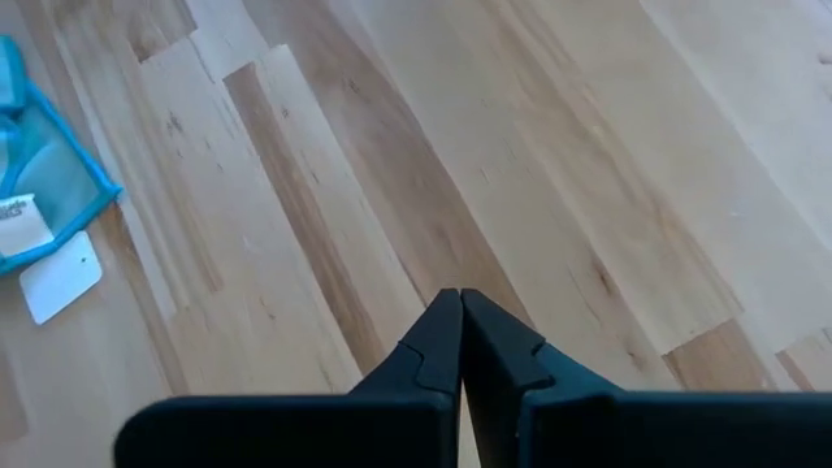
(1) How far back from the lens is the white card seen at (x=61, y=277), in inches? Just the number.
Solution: 9.5
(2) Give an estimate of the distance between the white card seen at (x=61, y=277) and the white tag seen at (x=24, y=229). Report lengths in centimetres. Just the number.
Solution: 3.7
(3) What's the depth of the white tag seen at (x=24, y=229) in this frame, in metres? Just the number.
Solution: 0.244
